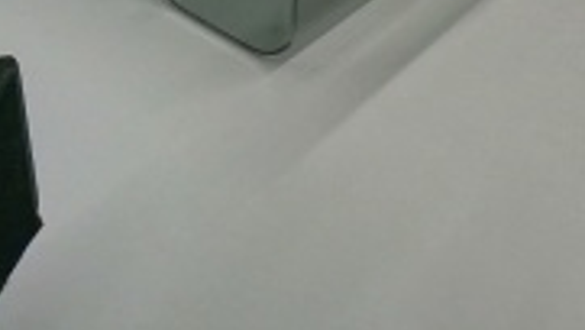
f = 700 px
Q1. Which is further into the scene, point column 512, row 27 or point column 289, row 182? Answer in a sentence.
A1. Of point column 512, row 27 and point column 289, row 182, the one sitting further away is point column 512, row 27.

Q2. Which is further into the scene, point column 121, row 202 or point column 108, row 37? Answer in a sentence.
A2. Of point column 121, row 202 and point column 108, row 37, the one sitting further away is point column 108, row 37.

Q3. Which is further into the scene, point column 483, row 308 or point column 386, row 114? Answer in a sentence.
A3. Of point column 483, row 308 and point column 386, row 114, the one sitting further away is point column 386, row 114.

